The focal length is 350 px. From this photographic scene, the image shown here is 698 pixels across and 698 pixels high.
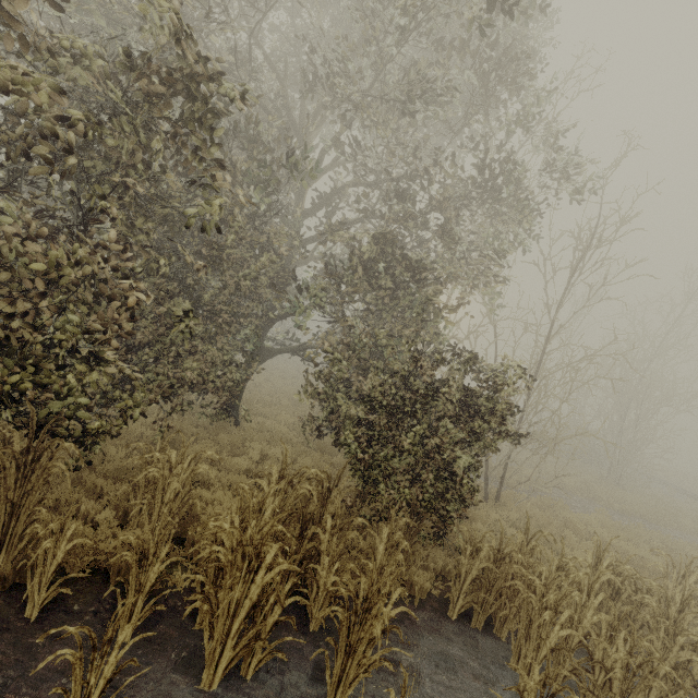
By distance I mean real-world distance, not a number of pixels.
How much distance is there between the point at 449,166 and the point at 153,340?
24.7ft

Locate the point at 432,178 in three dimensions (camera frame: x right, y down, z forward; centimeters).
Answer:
(193, -394, 805)

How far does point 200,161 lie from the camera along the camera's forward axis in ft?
13.5

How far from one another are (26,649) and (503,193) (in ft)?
35.3

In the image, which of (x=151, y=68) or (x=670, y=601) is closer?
(x=151, y=68)

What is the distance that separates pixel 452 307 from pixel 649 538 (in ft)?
39.6

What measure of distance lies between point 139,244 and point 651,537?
18788 millimetres

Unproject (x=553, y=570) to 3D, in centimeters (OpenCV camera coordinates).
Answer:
(323, 350, 551)

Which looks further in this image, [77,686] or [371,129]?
[371,129]

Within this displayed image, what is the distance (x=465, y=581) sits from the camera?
18.8 feet

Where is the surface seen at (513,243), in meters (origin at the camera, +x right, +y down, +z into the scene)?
(4.81, -3.09, 10.23)

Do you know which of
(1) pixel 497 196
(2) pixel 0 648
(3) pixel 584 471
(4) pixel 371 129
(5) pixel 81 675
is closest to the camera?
(5) pixel 81 675

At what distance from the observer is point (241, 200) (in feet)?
13.0

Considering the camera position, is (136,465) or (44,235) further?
(136,465)

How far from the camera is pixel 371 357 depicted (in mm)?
8766

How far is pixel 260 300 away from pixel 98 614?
273 inches

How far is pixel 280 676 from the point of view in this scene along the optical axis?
397cm

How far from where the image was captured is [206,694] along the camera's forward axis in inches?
140

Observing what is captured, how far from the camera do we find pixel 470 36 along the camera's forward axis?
7.80 meters

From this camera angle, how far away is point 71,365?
18.2 feet

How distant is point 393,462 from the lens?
6.13 meters

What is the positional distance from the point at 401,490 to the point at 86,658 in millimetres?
4460

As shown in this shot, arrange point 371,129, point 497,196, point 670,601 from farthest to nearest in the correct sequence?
point 497,196
point 371,129
point 670,601
